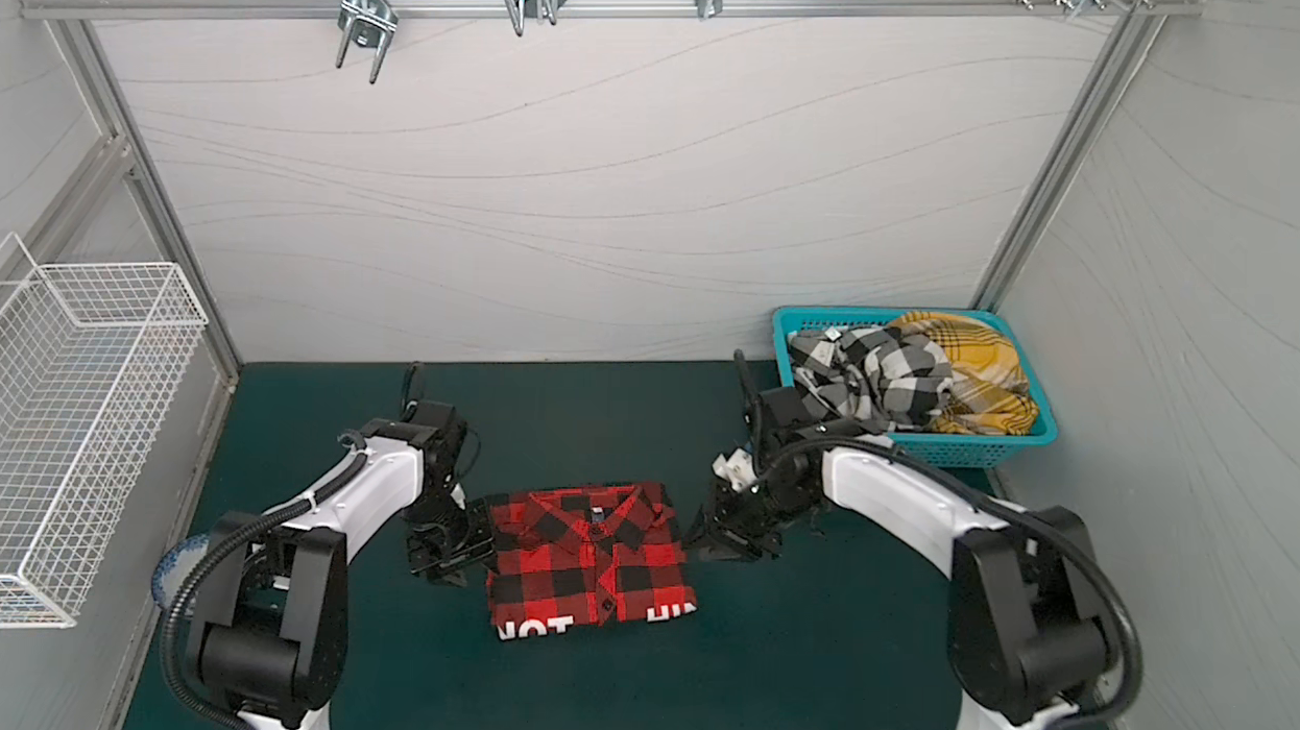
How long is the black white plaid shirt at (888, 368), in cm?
20.8
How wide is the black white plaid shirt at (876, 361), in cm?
11.8
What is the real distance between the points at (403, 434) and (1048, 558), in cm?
54.3
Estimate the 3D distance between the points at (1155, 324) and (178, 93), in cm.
118.5
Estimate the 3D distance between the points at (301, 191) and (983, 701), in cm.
96.6
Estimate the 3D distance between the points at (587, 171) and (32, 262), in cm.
64.3
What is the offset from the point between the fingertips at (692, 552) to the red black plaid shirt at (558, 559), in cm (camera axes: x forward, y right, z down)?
2.3, -16.4, 1.3
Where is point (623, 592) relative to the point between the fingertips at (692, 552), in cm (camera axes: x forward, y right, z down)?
-0.2, -8.4, 4.9
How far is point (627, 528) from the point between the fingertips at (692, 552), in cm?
10.3
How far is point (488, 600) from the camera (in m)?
0.954
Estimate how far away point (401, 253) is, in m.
1.095
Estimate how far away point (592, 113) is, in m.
0.944
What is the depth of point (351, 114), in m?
0.954
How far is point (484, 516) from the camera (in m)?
0.867
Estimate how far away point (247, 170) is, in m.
1.012
